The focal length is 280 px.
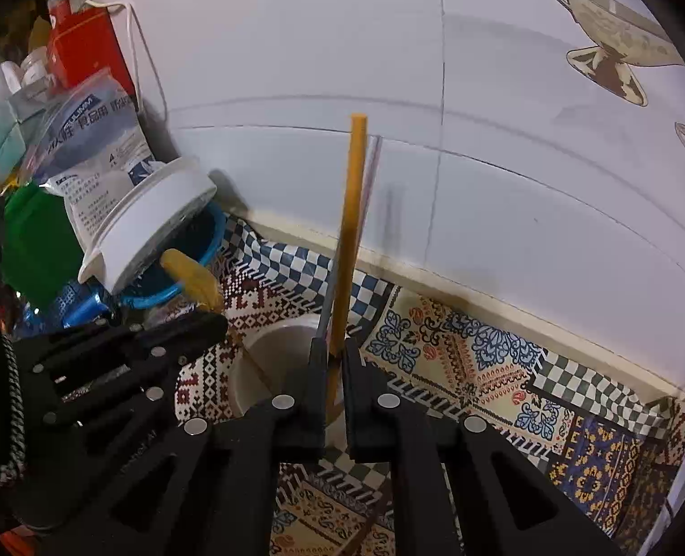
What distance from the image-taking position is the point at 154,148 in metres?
0.363

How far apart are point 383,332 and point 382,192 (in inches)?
5.47

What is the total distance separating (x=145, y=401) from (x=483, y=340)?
0.874 feet

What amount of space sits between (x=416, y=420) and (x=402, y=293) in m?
0.214

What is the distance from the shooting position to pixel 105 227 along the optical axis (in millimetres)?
182

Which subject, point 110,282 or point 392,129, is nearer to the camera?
point 392,129

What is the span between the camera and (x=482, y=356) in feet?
0.778

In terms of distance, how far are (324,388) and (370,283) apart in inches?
8.24

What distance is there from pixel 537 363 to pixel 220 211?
417 mm

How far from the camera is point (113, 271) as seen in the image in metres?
0.200

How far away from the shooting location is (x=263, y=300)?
1.038 feet

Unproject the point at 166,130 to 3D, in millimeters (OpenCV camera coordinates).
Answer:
(-258, -221, 308)

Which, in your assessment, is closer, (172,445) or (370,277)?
(172,445)

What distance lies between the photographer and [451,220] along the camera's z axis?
0.207 metres

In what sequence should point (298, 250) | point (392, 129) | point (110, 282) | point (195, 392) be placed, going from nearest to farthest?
1. point (392, 129)
2. point (110, 282)
3. point (195, 392)
4. point (298, 250)

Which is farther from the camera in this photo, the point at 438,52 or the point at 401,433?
the point at 438,52

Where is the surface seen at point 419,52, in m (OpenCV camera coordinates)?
(0.047, -0.133, 0.119)

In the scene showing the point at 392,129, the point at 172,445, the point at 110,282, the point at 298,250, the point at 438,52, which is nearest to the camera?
the point at 172,445

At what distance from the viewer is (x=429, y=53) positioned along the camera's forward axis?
11.7 centimetres

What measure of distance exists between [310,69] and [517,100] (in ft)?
0.468

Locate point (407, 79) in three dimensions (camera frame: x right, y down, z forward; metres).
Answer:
(0.042, -0.123, 0.138)

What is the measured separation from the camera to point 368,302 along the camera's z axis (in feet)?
0.959

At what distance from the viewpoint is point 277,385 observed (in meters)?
0.198
